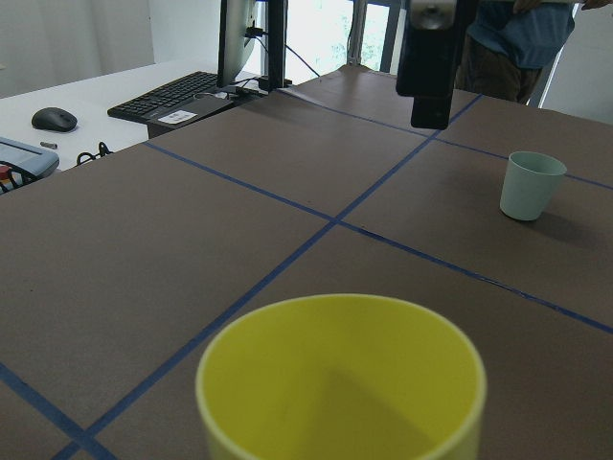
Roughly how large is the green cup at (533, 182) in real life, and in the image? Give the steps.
Real span ~ 10.2 cm
Opposite edges: (525, 220), (540, 154)
Span in pixels = sqrt((540 - 525)**2 + (220 - 154)**2) = 68 px
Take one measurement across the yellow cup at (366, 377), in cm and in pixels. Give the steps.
Real span ~ 6.3 cm
Opposite edges: (196, 377), (485, 377)
Span in pixels = 485 - 196 = 289 px
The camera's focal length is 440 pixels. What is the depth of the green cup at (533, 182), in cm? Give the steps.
Depth = focal length * real span / span in pixels = 440 * 10.2 / 68 = 66.0 cm
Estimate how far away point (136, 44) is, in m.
2.25
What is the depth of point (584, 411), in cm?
39.5
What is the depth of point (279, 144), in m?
0.82
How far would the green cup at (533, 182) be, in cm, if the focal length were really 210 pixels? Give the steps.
Depth = focal length * real span / span in pixels = 210 * 10.2 / 68 = 31.5 cm
